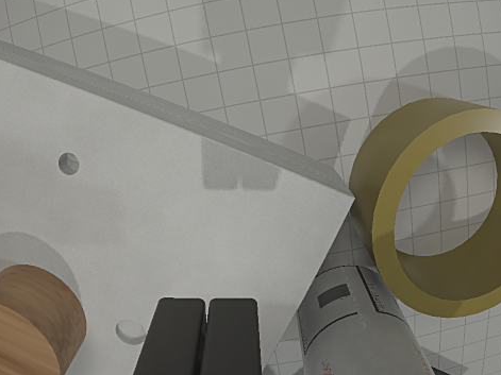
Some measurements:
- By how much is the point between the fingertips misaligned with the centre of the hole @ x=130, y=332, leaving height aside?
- 63 millimeters.
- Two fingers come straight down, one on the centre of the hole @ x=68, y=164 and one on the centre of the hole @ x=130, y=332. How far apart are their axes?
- 79 millimeters.
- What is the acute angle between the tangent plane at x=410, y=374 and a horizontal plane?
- 90 deg.
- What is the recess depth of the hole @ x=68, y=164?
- 8 millimeters.
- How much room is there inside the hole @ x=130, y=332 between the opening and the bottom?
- 4 millimeters.
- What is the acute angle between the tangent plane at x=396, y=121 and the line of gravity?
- 0 deg.
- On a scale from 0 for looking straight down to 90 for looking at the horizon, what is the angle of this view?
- 16 deg.
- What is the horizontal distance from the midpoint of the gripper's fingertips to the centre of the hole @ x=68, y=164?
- 68 millimeters.
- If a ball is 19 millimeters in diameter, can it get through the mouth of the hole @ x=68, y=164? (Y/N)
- N.
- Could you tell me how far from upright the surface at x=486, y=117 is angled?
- 90 deg.
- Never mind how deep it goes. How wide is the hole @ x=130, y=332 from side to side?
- 14 millimeters.
